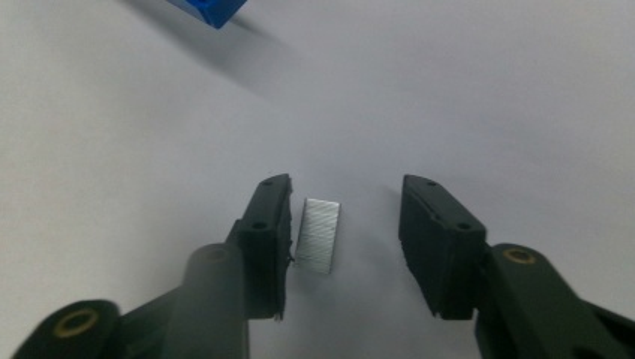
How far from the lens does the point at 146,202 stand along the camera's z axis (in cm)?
12.8

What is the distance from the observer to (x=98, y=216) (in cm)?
12.9

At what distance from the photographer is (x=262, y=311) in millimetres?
73

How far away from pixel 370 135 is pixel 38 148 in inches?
5.53

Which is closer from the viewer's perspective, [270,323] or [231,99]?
[270,323]

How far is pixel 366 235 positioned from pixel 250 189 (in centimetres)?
4.6

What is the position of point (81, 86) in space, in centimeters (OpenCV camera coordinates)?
(-10.4, -4.1, 14.3)

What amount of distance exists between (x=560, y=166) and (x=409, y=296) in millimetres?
70

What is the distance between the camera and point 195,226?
123mm

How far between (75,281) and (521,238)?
0.164 metres

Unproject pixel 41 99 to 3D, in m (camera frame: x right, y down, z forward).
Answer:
(-0.123, -0.035, 0.143)

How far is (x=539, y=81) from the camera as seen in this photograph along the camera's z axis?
0.122m

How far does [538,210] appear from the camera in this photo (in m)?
0.112

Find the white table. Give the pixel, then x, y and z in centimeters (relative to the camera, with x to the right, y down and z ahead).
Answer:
(485, 90), at (6.4, -3.4, 12.3)

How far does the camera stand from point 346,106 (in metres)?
0.128

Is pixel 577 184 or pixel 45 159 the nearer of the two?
pixel 577 184

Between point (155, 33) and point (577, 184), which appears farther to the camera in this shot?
point (155, 33)

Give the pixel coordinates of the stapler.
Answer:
(213, 12)

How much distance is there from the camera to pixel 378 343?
0.108 meters
